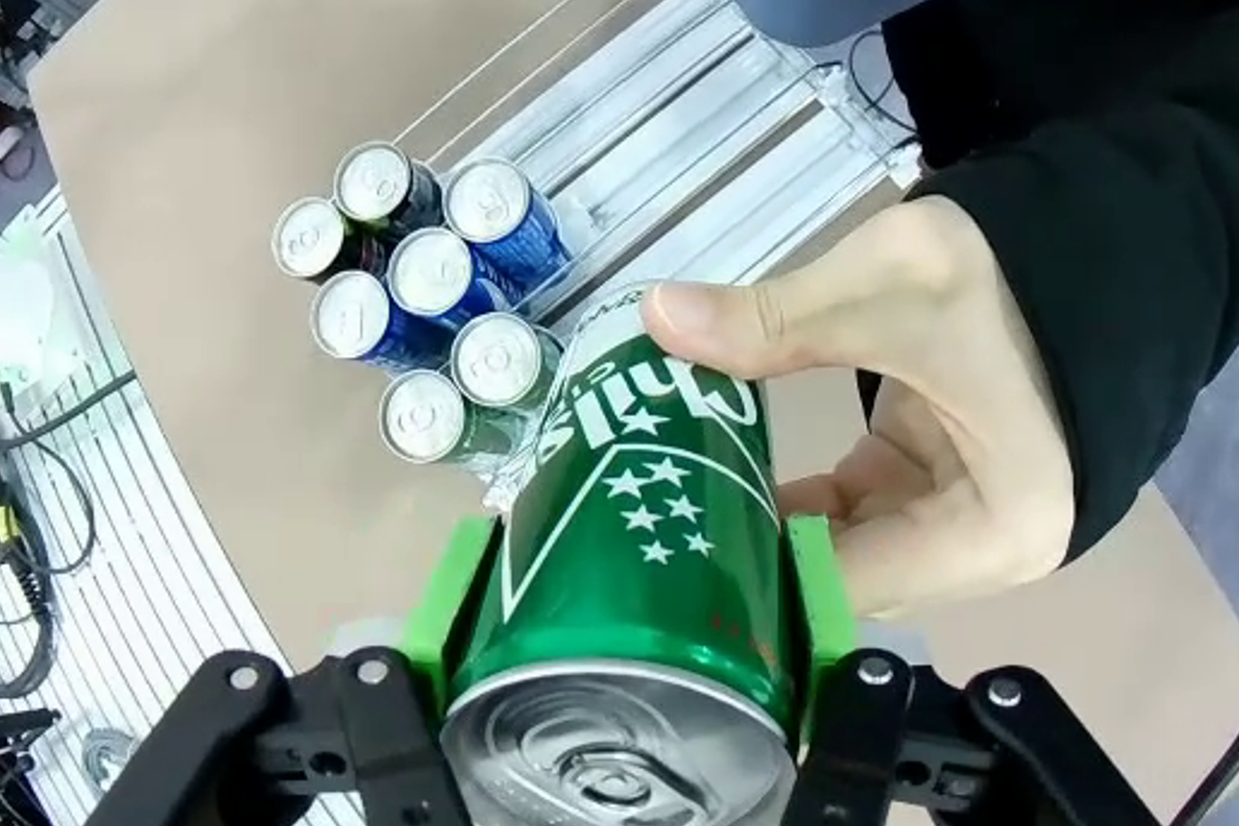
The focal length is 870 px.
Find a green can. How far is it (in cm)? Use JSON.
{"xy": [620, 709], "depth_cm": 9.5}
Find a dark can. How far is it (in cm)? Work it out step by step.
Pixel: (392, 193)
Edge pixels: (370, 228), (408, 159)
Span in pixels = √((408 − 370)² + (228 − 159)²) = 79 px
Real span ≈ 4.9 cm
Distance = focal length × real span ÷ span in pixels = 870 × 4.9 ÷ 79 = 54.0 cm
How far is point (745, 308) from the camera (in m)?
0.17
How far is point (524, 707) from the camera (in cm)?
9.6
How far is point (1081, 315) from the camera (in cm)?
19.1
